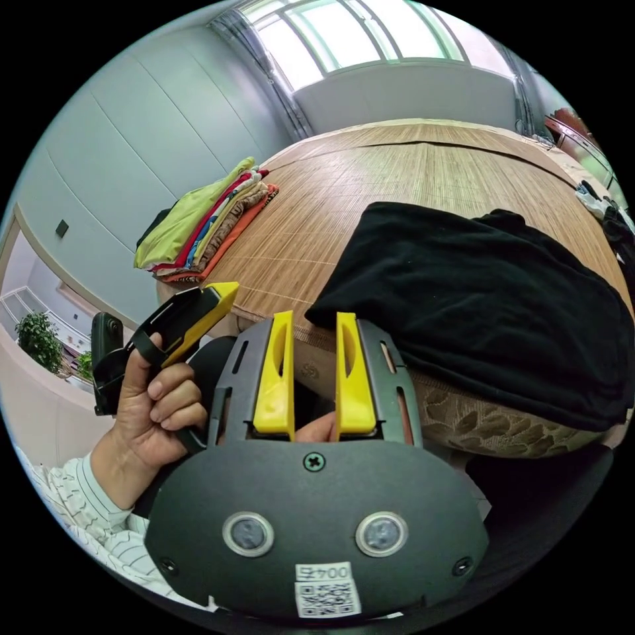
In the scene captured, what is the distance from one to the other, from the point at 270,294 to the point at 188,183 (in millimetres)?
1799

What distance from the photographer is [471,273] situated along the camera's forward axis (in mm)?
147

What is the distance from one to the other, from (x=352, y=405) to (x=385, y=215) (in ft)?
0.784

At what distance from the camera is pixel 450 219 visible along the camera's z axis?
6.80 inches

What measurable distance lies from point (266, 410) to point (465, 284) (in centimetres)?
19.7

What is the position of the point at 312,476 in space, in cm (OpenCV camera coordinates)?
(-0.2, 4.3, 4.0)

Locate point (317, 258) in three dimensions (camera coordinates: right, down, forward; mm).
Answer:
(-2, -98, 277)

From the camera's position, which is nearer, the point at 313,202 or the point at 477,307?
the point at 477,307

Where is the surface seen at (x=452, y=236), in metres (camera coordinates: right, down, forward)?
(0.156, -0.099, 0.168)

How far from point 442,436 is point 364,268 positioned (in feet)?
0.699

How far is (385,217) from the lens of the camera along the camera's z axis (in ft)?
0.695

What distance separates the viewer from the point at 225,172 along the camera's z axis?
52.51 inches

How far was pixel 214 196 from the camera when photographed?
14.92 inches

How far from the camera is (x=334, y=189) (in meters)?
0.389

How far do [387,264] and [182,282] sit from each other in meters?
0.586

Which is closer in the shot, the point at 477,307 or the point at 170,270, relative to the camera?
the point at 477,307

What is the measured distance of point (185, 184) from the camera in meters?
1.085

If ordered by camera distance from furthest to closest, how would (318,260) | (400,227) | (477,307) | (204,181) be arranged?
(204,181)
(318,260)
(400,227)
(477,307)

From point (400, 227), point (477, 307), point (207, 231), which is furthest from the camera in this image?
point (207, 231)

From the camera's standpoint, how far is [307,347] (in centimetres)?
21.6

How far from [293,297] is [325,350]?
3.78 inches

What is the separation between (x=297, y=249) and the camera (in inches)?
12.21

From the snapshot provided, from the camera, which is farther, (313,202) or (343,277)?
(313,202)
